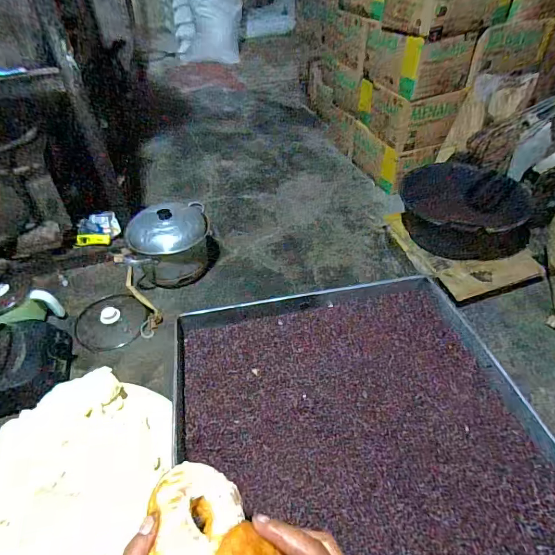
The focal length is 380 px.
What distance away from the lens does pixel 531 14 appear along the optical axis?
134.2cm

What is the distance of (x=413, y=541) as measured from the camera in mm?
428

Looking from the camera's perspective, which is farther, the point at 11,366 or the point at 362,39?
the point at 362,39

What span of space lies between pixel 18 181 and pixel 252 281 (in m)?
0.838

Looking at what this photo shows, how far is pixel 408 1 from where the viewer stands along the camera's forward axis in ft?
4.100

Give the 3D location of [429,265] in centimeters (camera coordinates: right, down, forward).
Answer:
(50.9, -4.1, 128.1)

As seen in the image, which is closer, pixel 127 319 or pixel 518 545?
pixel 518 545

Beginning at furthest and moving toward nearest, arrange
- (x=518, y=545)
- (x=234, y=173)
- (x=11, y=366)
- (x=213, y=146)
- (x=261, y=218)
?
(x=213, y=146) → (x=234, y=173) → (x=261, y=218) → (x=11, y=366) → (x=518, y=545)

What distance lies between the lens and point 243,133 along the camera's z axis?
7.320ft

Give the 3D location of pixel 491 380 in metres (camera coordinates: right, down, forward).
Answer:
(0.316, 0.152, 0.564)

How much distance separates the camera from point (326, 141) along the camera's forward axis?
214.2cm

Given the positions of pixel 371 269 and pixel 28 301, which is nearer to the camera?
pixel 28 301

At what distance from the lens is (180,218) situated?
1215 mm

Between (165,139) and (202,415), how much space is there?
1960 millimetres

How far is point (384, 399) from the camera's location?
552 millimetres

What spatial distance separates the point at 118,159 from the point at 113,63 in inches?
17.72

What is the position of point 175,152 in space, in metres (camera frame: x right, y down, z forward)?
(-0.549, -0.671, 2.049)

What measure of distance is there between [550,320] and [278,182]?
1.151 metres

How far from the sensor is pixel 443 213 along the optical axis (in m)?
1.282

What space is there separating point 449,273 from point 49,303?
1256mm

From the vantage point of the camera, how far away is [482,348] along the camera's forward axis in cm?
59.2

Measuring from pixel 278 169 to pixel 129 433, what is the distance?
59.09 inches

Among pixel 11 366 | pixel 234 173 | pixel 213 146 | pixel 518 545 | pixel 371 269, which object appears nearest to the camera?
pixel 518 545
